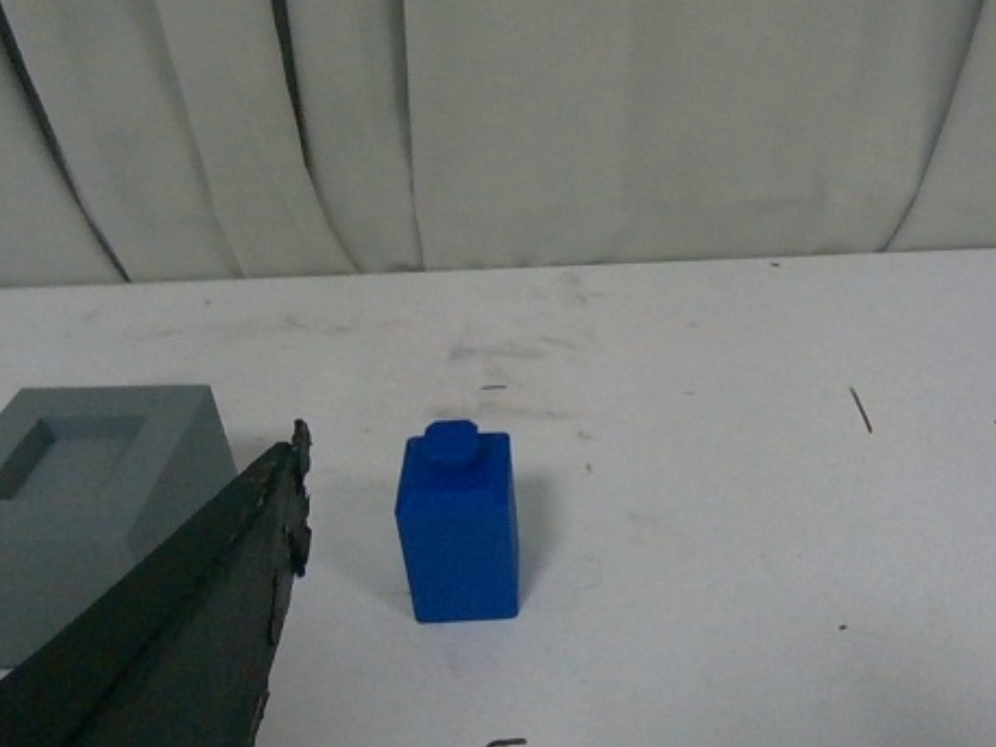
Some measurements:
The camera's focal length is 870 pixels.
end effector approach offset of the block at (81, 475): 19.4 cm.
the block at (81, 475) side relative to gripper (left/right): Left.
